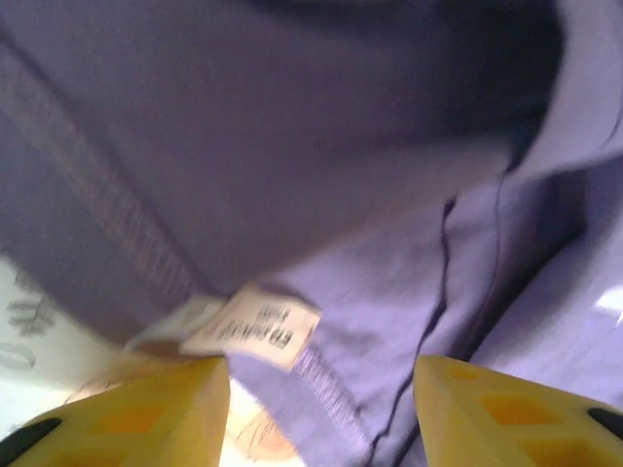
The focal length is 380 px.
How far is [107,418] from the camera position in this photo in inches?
2.65

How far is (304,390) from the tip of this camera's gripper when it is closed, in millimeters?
20

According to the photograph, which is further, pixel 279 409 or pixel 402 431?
pixel 402 431

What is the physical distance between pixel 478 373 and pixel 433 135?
0.176 ft

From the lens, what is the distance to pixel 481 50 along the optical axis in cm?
8.5

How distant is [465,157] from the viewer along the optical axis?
0.092 metres

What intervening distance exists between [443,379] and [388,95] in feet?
0.199

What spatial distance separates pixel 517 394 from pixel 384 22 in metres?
0.076

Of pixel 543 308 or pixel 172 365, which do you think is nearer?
pixel 172 365

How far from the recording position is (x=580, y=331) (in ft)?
0.460

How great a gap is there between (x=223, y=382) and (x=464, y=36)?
0.313ft

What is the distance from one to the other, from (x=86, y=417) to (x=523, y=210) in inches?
4.52

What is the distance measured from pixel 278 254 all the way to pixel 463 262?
0.182 feet

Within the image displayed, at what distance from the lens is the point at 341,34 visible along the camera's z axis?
0.074 m

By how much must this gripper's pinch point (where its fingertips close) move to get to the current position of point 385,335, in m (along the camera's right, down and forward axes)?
(0.019, -0.005, 0.018)

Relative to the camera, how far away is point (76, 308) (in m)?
0.080

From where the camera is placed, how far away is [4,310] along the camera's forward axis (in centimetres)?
7.6

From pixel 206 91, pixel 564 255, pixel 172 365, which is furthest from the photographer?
pixel 564 255

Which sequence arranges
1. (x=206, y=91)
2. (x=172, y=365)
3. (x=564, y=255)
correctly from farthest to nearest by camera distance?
(x=564, y=255)
(x=172, y=365)
(x=206, y=91)

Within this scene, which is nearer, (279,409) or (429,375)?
(429,375)

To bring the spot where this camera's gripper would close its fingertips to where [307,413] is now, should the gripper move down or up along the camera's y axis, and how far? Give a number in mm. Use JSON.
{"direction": "down", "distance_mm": 20}

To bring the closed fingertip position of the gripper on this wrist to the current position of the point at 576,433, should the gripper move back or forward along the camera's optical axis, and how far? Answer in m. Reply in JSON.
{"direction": "back", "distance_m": 0.036}

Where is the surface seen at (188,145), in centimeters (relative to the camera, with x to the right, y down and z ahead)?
(-2.5, -1.7, 7.4)

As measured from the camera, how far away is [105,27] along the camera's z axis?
62 millimetres

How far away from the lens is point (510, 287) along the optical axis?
119 millimetres

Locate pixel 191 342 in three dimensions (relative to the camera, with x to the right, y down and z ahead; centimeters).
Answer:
(-3.0, 2.6, 9.1)

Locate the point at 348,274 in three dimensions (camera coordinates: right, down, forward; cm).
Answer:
(0.9, 1.0, 9.8)
